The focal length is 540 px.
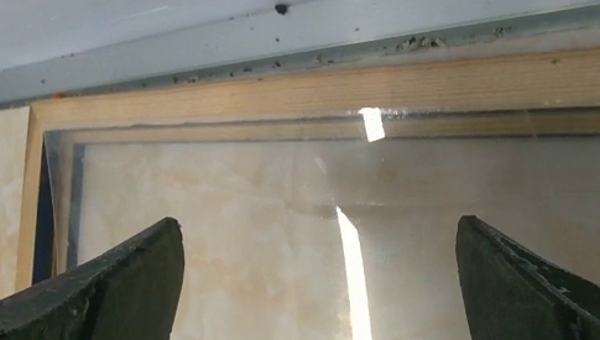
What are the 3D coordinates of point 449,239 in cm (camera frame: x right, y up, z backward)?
(4.6, -2.1, -16.2)

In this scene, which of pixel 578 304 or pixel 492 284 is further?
pixel 492 284

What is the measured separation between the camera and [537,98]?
142 millimetres

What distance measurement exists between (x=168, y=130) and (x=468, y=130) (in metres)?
0.132

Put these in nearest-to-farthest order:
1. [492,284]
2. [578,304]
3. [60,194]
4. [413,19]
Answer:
[578,304] → [492,284] → [413,19] → [60,194]

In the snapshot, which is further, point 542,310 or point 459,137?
point 459,137

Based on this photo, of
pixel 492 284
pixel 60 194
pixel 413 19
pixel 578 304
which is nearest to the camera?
pixel 578 304

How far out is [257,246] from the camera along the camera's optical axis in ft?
0.678

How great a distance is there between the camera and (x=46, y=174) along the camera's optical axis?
273 mm

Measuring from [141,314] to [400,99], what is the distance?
0.099 metres

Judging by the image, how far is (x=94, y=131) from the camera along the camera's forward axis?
0.267 m

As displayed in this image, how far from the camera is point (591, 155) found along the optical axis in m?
0.139

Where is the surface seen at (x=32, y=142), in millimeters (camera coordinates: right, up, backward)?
(-135, 14, -279)

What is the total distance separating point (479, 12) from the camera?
0.168m

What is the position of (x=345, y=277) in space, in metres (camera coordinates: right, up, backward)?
(0.016, -0.037, -0.183)

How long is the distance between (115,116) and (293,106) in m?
0.099

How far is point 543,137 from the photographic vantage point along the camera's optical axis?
0.147 meters

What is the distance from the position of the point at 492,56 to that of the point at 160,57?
16.4 cm

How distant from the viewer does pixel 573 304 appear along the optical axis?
84 mm

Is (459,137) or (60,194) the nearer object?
(459,137)

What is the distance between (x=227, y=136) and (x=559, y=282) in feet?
0.487

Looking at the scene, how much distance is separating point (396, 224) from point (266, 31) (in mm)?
101

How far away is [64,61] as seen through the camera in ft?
0.997
